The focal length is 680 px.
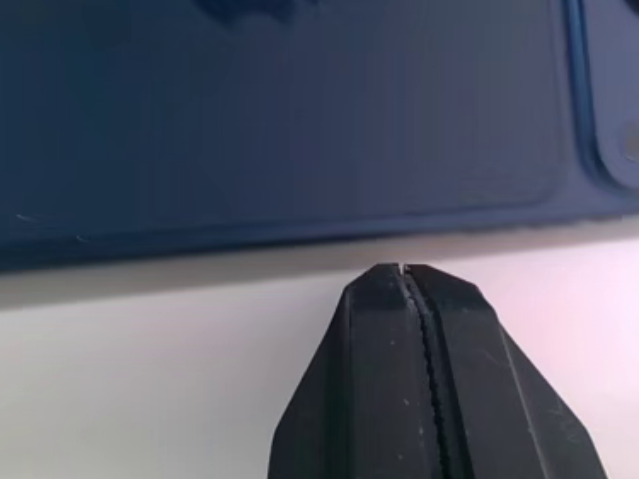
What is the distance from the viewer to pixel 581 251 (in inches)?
5.07

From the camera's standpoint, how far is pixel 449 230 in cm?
11.0

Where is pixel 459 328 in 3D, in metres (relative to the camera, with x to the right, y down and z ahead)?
(0.015, 0.009, 0.072)

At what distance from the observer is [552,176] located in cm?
12.4

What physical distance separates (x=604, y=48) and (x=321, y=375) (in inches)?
3.76

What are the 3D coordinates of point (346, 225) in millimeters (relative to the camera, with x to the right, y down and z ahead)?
(4, -2, 103)

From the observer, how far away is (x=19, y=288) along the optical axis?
0.290ft

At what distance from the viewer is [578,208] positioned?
127 millimetres

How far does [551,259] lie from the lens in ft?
0.407

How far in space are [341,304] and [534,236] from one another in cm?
5.8

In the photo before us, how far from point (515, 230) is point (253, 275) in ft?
0.167

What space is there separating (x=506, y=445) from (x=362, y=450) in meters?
0.013

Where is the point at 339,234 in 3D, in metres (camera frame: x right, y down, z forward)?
(0.003, -0.001, 0.102)

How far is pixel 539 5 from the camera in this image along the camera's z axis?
0.405 ft

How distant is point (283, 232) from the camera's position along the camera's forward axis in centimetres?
9.9

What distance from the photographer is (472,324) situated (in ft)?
0.240

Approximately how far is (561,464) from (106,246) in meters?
0.063
